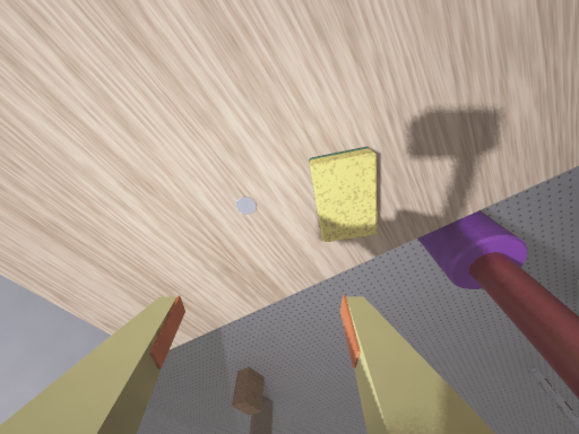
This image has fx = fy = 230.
Of the sponge near (345, 193) and the spot at pixel (18, 391), the one with the larger depth is the spot at pixel (18, 391).
Of the spot at pixel (139, 68) and the spot at pixel (482, 202), the one with the larger depth is the spot at pixel (482, 202).
Of the spot at pixel (437, 300) and the coin near (245, 205), the one with the larger depth is the spot at pixel (437, 300).
Of the spot at pixel (483, 310) and the spot at pixel (417, 152), the one with the larger depth is the spot at pixel (483, 310).
The spot at pixel (447, 296) has a depth from the camera of 1.281m.
The vector from the sponge near (345, 193) to the spot at pixel (447, 296) has a length of 1.411m.
